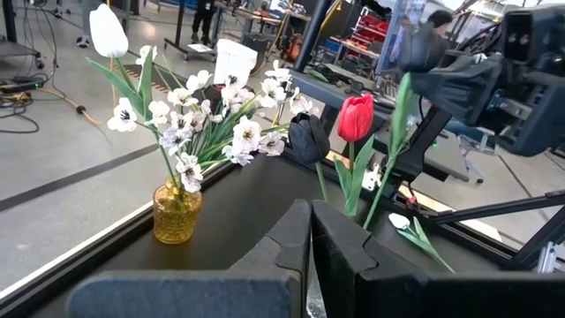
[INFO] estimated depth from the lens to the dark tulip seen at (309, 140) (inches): 10.3
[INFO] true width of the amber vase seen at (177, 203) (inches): 2.6
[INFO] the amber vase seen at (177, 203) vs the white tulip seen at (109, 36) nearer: white tulip
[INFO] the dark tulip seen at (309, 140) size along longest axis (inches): 1.8
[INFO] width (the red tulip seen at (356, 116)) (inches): 1.2
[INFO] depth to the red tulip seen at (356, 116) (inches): 10.4
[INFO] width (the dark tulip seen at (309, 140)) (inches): 1.3
